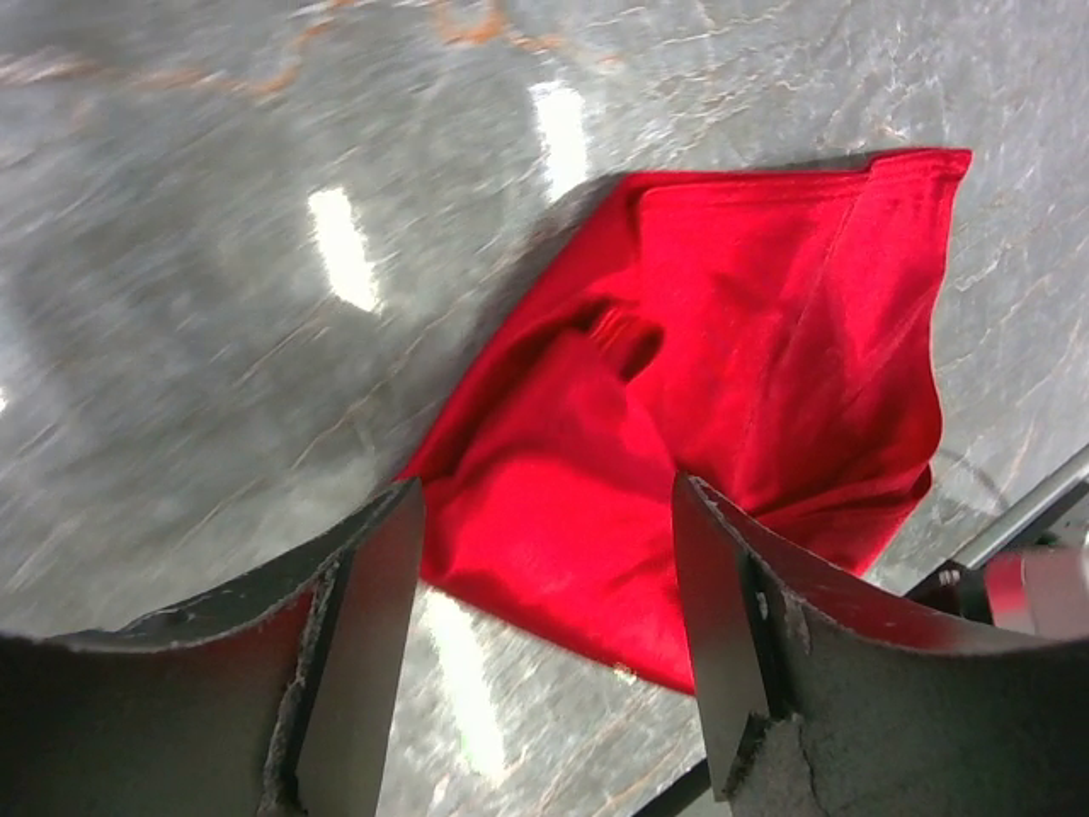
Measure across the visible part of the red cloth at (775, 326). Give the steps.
Physical size ≈ 21.4 cm
Endpoints: (544, 636), (906, 152)
Size in the image = √((906 - 544)² + (636 - 152)²) = 604 px
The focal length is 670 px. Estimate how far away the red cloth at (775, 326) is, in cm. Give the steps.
Distance from the camera = focal length × physical size / size in the image = 670 × 21.4 / 604 = 23.7 cm
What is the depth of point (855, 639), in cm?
6.2
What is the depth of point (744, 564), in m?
0.10
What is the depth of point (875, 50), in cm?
22.3
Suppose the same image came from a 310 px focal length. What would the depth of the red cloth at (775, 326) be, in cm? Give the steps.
Distance from the camera = focal length × physical size / size in the image = 310 × 21.4 / 604 = 11.0 cm
